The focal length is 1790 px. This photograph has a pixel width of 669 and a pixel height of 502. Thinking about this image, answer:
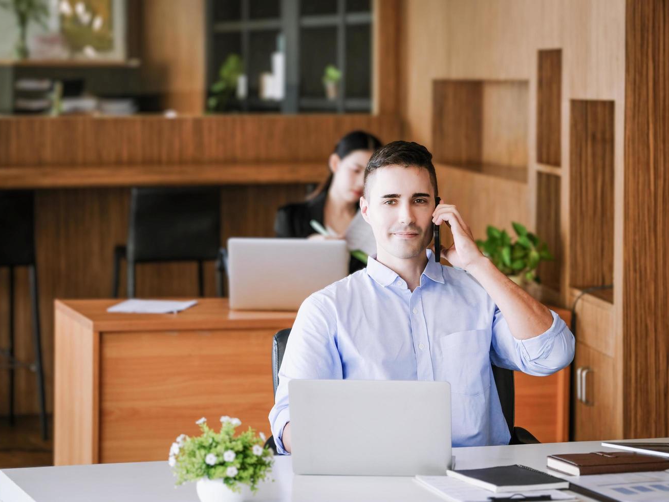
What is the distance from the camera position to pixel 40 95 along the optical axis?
28.6 ft

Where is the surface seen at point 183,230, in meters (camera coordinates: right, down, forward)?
(-0.71, -0.10, 8.37)

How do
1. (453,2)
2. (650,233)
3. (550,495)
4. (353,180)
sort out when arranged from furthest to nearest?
(453,2)
(353,180)
(650,233)
(550,495)

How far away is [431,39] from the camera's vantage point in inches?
351

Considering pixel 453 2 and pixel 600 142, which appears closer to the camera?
pixel 600 142

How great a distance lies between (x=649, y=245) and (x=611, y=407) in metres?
0.59

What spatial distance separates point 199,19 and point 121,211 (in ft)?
3.70

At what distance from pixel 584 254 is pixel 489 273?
2.58 metres

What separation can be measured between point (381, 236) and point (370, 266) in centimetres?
9

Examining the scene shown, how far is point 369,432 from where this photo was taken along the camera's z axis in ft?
9.98

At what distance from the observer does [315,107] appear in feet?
31.3

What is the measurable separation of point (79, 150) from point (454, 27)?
75.1 inches

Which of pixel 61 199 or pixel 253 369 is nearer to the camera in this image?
pixel 253 369

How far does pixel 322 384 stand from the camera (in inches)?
119

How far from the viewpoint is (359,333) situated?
375 cm

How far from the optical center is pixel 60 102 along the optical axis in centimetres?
876

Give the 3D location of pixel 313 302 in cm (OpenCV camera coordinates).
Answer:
(-4, 11, 381)

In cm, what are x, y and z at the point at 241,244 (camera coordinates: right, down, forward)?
(-30, -2, 585)

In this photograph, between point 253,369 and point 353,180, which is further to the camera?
point 353,180

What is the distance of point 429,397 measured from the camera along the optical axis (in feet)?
9.85

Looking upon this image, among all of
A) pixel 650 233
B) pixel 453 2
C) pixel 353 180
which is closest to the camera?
pixel 650 233

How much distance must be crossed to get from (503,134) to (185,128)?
1668 mm

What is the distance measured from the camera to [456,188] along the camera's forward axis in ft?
27.6
